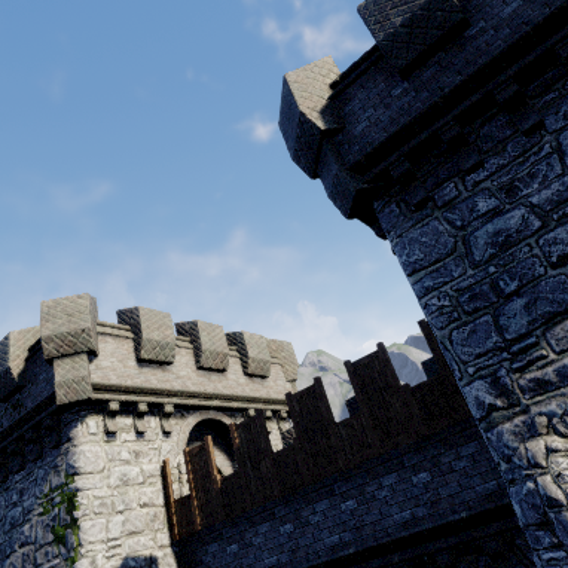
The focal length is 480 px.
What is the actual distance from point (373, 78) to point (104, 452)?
11.8 metres

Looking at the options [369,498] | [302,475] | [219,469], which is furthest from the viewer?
[219,469]

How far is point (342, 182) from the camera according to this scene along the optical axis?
8.87 m

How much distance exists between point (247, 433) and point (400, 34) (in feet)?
32.6

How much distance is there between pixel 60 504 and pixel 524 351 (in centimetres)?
1222

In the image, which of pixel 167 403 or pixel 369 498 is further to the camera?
pixel 167 403

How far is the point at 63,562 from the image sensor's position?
39.9 feet

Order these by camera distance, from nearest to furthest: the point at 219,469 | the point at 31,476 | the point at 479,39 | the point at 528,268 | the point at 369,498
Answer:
the point at 528,268
the point at 479,39
the point at 369,498
the point at 31,476
the point at 219,469

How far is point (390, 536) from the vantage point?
9.99 m

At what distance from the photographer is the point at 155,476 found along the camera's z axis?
1424cm

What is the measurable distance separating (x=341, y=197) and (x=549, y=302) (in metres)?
4.10

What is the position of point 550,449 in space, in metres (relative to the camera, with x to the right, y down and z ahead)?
(3.44, 2.12, 6.13)

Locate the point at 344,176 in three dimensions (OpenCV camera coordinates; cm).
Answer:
(112, -201, 875)

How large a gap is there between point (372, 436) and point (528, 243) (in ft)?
18.1

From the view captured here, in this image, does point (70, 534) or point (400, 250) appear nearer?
point (400, 250)

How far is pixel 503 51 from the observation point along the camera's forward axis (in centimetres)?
740

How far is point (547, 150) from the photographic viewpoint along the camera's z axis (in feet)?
23.4

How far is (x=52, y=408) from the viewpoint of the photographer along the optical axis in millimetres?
13470

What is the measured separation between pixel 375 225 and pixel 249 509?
7746 millimetres

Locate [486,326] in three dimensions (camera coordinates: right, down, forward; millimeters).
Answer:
(3045, 623, 7104)

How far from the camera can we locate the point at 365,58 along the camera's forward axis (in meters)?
9.27

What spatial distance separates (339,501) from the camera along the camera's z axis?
35.8ft
